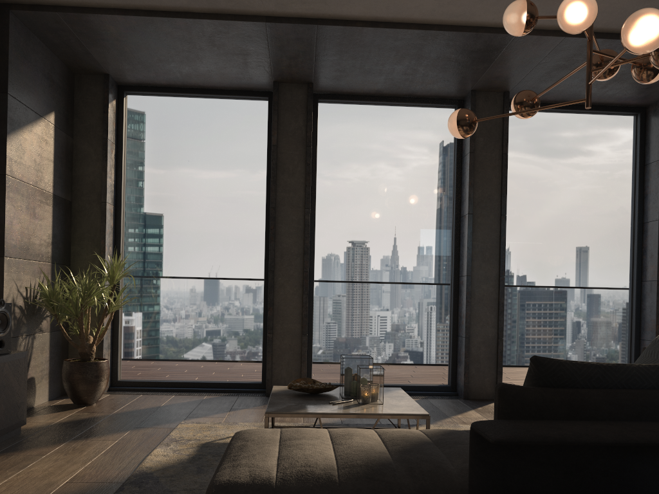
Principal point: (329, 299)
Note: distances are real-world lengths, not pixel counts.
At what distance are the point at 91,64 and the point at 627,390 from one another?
16.7 ft

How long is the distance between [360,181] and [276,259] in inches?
47.1

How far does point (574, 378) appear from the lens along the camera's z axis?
194cm

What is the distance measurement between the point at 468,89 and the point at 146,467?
4.47 metres

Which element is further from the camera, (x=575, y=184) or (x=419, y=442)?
(x=575, y=184)

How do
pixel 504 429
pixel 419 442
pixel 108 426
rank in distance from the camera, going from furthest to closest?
pixel 108 426, pixel 419 442, pixel 504 429

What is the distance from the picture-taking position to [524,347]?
5.85m

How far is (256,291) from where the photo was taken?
5706 millimetres

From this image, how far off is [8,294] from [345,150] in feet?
10.9

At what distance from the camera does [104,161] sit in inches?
210

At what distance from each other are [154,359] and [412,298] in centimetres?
267

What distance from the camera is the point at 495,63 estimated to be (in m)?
4.88

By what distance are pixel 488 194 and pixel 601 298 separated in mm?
1657

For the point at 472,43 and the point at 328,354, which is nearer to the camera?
the point at 472,43

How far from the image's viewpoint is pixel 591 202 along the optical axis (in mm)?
5882

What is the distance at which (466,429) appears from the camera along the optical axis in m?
4.15

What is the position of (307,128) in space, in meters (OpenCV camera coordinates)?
(-0.21, -1.63, 5.43)

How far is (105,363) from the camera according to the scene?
4826mm

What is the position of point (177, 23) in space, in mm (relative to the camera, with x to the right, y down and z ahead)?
(-1150, -2084, 4295)

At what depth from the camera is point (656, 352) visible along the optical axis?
328 centimetres

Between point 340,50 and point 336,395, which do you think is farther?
point 340,50

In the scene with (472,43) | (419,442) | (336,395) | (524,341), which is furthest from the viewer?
(524,341)

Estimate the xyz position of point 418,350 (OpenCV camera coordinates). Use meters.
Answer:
(0.91, 0.52, 5.80)
